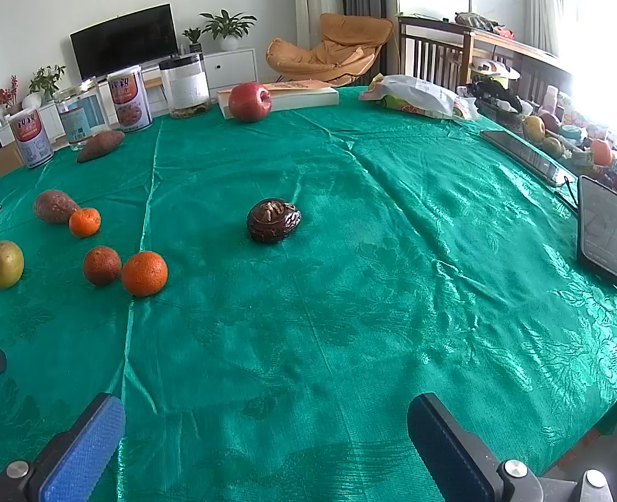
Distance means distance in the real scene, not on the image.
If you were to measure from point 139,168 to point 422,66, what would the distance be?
226.9 cm

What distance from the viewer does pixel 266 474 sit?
136 mm

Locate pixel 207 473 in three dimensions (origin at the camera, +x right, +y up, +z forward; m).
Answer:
(-0.048, -0.108, 0.134)

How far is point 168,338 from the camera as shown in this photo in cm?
19.8

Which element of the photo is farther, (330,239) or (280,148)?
(280,148)

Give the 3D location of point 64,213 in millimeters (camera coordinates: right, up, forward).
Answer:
(-261, 51, 297)

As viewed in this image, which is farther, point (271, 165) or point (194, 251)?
point (271, 165)

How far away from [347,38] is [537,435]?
2.588 metres

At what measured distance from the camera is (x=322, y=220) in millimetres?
295

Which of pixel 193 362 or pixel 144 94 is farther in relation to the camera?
pixel 144 94

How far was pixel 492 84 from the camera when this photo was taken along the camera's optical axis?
0.785 m

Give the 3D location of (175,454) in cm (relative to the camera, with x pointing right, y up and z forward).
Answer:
(-6.6, -10.3, 14.0)

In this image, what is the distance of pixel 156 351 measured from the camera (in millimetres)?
190

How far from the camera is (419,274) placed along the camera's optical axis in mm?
243

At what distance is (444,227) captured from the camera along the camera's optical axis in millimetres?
289

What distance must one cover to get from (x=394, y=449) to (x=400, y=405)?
0.026 meters

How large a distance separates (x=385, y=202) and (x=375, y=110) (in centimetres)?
31.7

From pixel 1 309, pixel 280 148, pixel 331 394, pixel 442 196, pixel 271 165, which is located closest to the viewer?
pixel 331 394

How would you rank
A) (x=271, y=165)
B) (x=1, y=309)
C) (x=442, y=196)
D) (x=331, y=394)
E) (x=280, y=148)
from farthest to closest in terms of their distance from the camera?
(x=280, y=148) > (x=271, y=165) > (x=442, y=196) > (x=1, y=309) > (x=331, y=394)

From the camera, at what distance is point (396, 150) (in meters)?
0.418

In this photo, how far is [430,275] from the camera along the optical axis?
24.3 cm

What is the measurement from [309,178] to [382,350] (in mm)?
215

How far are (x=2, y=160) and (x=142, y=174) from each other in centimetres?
276.6
